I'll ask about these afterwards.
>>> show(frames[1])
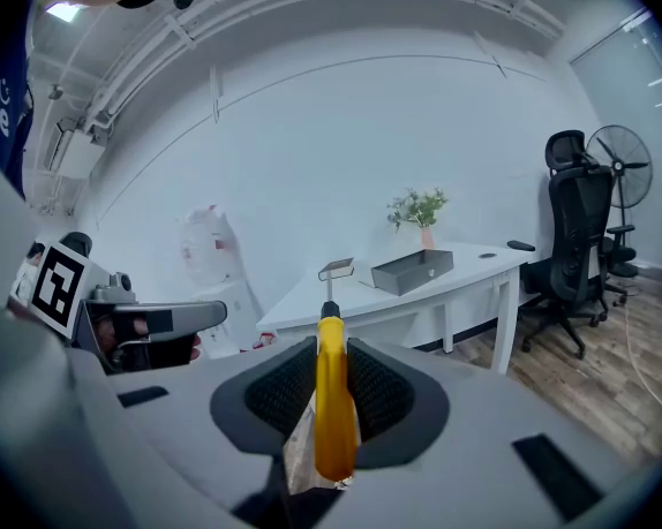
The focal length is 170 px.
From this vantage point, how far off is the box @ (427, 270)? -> 456 mm
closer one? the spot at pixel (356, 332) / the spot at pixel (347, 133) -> the spot at pixel (347, 133)
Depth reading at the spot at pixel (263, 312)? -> 1170 mm
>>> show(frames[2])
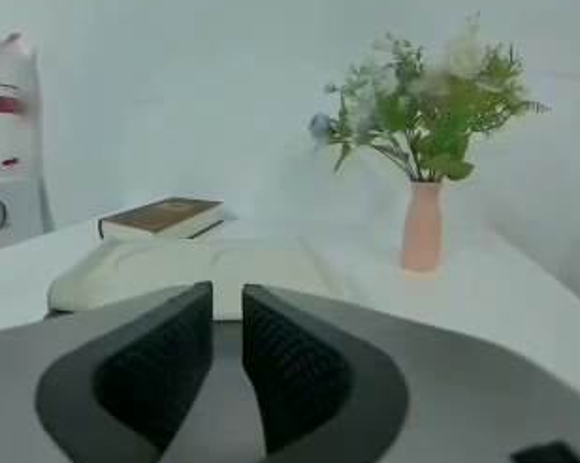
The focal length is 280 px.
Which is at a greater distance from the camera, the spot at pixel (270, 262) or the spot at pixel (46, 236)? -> the spot at pixel (46, 236)
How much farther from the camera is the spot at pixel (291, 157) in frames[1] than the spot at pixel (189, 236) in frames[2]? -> 437 mm
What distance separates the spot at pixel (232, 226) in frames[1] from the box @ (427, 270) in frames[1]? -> 1179 mm
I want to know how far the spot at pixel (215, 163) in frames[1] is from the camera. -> 1026 mm
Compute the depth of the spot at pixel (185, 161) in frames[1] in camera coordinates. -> 1044 mm
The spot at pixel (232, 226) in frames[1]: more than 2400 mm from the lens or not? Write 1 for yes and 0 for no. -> 0
